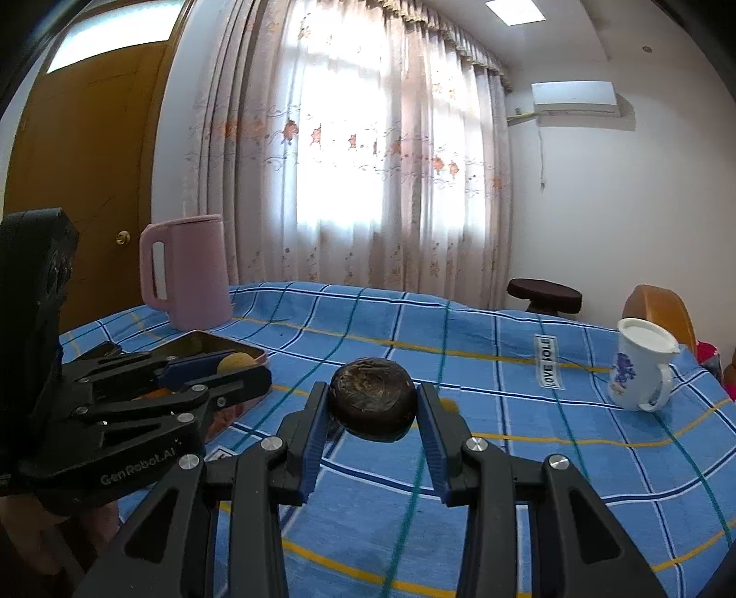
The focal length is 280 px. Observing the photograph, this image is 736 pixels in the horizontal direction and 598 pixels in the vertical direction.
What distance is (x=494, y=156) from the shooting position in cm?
185.3

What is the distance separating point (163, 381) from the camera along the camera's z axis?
126 millimetres

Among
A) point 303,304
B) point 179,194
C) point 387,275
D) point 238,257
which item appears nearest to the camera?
point 303,304

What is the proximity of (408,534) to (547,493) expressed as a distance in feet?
0.429

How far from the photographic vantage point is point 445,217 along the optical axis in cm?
173.6

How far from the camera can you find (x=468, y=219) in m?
1.924

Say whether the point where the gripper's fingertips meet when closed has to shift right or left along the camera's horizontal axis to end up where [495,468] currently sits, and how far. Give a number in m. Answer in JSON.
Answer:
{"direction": "right", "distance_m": 0.033}

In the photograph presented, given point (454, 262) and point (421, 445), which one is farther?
point (454, 262)

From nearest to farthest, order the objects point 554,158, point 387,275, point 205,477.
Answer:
point 205,477
point 387,275
point 554,158

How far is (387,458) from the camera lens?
0.213m

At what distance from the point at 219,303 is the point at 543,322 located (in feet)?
1.867

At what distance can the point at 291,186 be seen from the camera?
1.073 meters

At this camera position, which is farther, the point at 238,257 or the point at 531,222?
the point at 531,222

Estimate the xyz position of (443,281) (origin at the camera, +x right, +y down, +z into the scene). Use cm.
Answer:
(47.9, -23.3, 182.9)

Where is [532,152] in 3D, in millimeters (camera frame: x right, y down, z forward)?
(1441, -1460, 1897)

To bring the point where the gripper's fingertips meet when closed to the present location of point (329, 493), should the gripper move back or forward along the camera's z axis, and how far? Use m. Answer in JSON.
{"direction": "forward", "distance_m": 0.046}

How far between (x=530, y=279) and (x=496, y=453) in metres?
2.337

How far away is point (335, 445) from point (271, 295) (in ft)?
1.259

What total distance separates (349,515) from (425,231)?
1647 millimetres

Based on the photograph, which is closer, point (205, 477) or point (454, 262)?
point (205, 477)

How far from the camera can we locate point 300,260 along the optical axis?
1.226 metres

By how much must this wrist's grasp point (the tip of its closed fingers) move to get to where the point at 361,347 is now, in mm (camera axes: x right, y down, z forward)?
(-15, 9, 282)

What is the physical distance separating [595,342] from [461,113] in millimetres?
1972

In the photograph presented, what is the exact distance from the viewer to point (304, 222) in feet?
3.896

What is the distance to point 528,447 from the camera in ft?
0.682

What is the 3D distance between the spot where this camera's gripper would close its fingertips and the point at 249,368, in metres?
0.069

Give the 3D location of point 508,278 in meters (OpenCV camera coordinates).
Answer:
(1.243, -0.351, 2.329)
